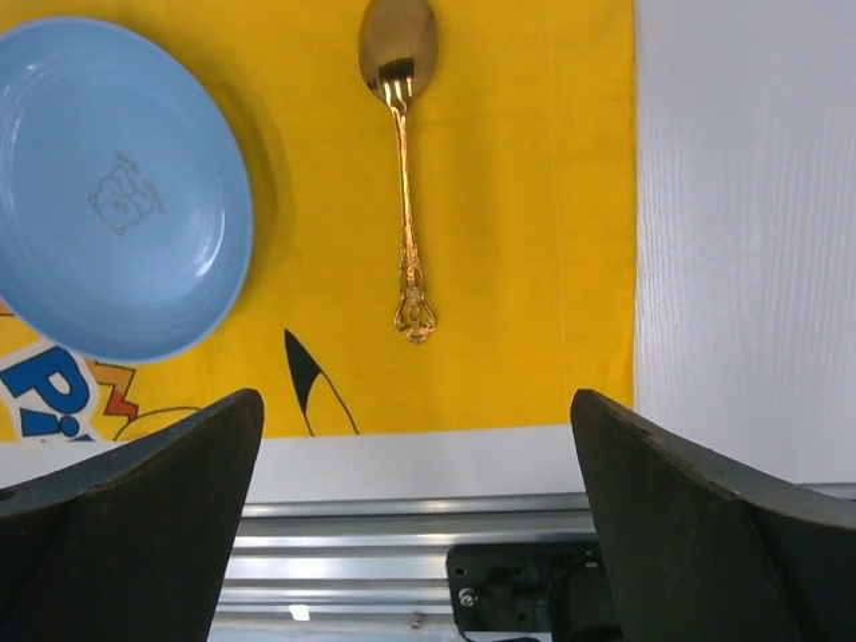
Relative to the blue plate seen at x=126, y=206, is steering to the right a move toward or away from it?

away from

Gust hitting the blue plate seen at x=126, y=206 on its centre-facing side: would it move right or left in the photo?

left

